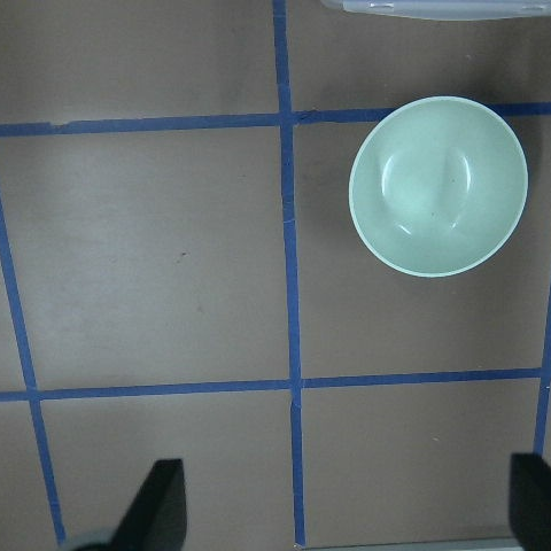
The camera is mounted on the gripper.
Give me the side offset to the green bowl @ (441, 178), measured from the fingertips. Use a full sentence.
With respect to the gripper tips, the lateral displacement of the green bowl @ (441, 178) is 0.103 m right.

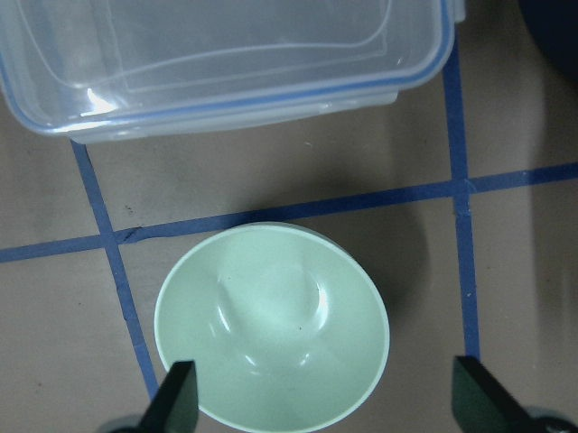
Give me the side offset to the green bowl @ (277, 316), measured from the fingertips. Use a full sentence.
With respect to the gripper tips, the lateral displacement of the green bowl @ (277, 316) is 0.022 m left.

